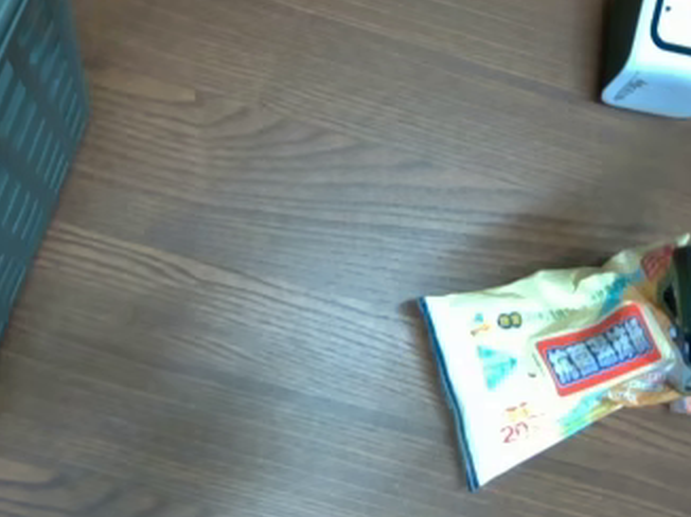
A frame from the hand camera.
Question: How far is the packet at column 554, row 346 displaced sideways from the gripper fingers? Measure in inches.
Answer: Right by 5.9 inches

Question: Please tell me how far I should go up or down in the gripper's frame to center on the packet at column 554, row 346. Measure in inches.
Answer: Down by 8.0 inches

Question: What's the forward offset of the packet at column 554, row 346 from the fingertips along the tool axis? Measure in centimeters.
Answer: Roughly 31.7 centimeters

